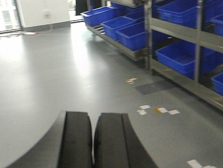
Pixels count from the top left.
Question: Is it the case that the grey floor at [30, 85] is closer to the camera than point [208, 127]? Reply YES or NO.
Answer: NO.

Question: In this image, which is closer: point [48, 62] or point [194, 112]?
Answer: Point [194, 112].

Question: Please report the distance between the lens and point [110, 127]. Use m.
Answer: 0.10 m.

